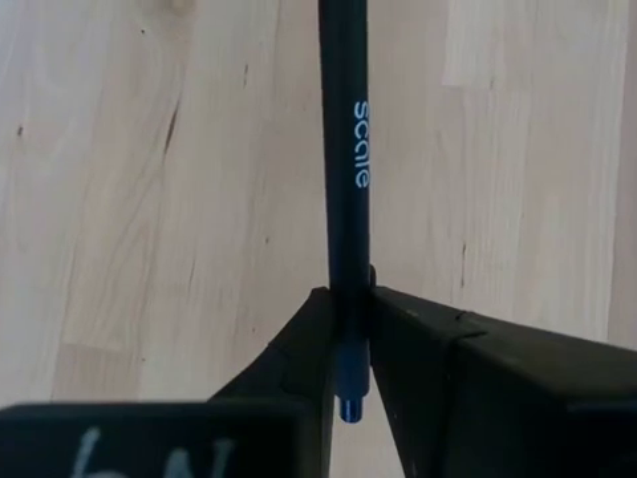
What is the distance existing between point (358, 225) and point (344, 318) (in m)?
0.023

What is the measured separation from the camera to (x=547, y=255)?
0.222 metres

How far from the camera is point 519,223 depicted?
0.224 metres

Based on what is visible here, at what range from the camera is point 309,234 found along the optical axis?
8.96 inches

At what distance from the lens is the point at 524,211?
22.4cm

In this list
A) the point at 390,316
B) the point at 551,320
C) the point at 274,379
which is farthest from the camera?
the point at 551,320

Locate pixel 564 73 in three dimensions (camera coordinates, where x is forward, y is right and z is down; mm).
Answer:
(229, 132, -88)

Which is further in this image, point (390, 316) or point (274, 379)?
point (390, 316)

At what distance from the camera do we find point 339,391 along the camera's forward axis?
0.106 meters

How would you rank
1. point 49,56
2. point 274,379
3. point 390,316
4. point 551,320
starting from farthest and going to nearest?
point 49,56, point 551,320, point 390,316, point 274,379

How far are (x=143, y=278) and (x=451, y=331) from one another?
0.198 metres

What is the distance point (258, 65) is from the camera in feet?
0.776

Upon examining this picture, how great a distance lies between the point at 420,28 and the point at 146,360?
0.232 metres

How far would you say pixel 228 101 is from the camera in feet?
0.773

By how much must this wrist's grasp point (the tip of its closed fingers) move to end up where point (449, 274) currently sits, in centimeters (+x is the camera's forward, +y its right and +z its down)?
(11.4, 5.9, 0.0)

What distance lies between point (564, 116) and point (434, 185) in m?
0.078

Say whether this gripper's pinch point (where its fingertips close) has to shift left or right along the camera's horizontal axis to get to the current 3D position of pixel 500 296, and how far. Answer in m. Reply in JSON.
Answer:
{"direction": "right", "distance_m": 0.085}

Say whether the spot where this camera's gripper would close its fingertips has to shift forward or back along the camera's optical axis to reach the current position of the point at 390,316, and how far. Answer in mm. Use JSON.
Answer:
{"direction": "back", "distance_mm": 21}

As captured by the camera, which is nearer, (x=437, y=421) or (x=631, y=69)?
(x=437, y=421)

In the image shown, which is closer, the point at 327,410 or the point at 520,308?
the point at 327,410

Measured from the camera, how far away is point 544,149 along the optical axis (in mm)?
226

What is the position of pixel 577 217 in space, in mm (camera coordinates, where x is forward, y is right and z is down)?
(223, 134, -11)

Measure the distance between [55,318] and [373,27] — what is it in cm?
23.6

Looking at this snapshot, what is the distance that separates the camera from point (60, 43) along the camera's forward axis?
0.243m

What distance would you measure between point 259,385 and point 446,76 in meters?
0.217

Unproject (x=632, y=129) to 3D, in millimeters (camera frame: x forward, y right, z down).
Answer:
(225, 164, -57)

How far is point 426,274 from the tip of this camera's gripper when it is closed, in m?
0.123
